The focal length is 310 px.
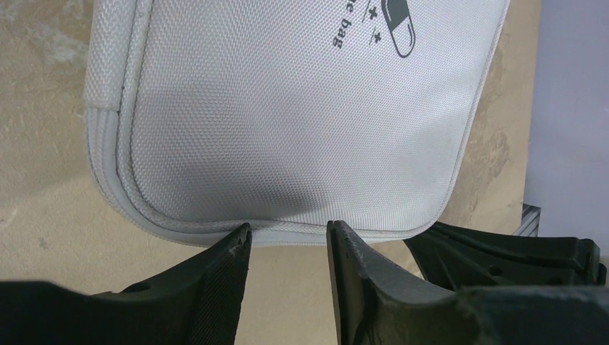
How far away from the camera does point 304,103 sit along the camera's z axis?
0.468 ft

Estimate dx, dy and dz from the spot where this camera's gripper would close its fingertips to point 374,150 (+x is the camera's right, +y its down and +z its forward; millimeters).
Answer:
(45, -39, 26)

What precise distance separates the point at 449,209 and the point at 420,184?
261 millimetres

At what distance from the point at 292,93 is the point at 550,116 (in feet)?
1.966

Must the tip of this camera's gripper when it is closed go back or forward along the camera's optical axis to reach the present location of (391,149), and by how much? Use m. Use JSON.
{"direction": "forward", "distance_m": 0.033}

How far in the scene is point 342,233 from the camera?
0.128m

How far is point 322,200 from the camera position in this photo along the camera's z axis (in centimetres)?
16.2

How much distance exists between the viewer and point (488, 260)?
216 millimetres

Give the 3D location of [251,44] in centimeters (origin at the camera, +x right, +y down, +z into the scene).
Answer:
(-2.3, -5.2, 12.3)

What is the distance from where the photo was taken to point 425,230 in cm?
24.2

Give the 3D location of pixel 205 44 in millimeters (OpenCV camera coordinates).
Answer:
(-39, -49, 114)

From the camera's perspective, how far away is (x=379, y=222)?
19.1 centimetres

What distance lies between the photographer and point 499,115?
17.78 inches

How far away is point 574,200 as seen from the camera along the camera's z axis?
0.573m

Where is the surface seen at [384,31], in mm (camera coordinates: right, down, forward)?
(39, -74, 157)

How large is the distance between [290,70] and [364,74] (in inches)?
1.70

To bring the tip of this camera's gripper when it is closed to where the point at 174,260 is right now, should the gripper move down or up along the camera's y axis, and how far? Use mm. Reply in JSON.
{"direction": "down", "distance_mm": 36}

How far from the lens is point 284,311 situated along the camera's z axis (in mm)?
297

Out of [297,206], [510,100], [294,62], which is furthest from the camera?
[510,100]

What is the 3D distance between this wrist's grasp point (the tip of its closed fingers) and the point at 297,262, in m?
0.154

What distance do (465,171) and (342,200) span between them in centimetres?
33.2

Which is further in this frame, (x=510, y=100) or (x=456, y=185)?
(x=510, y=100)

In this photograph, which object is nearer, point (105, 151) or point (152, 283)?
point (152, 283)

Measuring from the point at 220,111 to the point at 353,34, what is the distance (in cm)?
7.5

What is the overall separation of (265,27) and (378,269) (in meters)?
0.101

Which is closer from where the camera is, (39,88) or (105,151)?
(105,151)

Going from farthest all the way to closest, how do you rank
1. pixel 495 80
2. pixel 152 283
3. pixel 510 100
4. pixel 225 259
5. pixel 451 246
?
pixel 510 100
pixel 495 80
pixel 451 246
pixel 225 259
pixel 152 283
